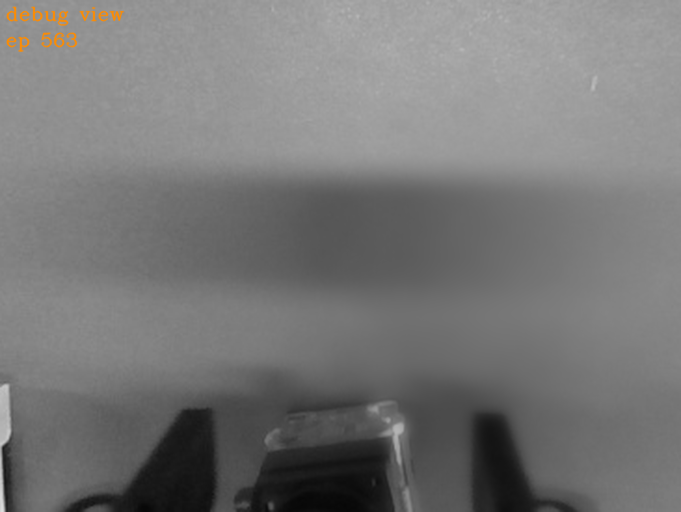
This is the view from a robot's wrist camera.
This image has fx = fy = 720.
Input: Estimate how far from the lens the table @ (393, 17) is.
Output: 18.6 cm
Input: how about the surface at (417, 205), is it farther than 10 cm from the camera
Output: yep
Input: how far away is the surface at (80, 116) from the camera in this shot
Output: 20.1 cm
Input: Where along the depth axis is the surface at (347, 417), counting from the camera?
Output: 19.9 cm
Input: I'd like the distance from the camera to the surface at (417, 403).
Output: 20.4 cm
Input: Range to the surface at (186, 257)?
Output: 20.4 cm
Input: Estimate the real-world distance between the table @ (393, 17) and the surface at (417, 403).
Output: 10.6 cm
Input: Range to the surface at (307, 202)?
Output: 19.7 cm
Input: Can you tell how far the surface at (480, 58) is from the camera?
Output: 18.5 cm
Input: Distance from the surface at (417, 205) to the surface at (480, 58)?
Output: 4.3 cm
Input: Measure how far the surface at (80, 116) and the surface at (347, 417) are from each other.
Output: 11.0 cm
